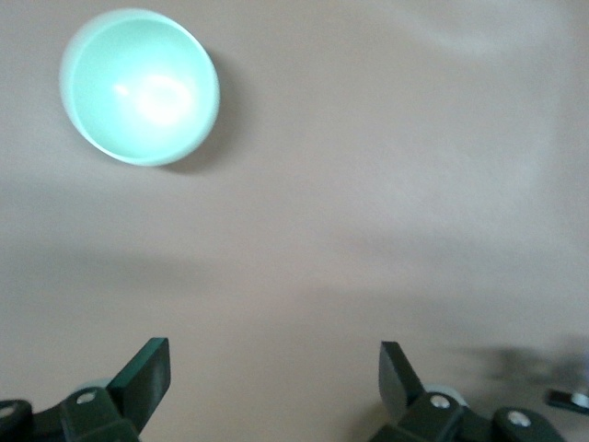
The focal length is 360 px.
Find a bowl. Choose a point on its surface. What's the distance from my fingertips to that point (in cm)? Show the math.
Where the fingertips would meet: at (275, 359), depth ~ 16.4 cm
Bowl: at (140, 82), depth ~ 36.4 cm
Forward = object depth - fingertip depth = 36.4 - 16.4 = 20.0 cm
Right of the fingertips ~ -15.1 cm
Down from the fingertips ~ -20.9 cm
Straight-line distance = sqrt(forward**2 + right**2 + down**2) = sqrt(20.0**2 + (-15.1)**2 + (-20.9)**2) = 32.6 cm
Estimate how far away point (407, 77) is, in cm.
39.2
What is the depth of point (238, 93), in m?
0.380
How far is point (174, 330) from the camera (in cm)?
39.9
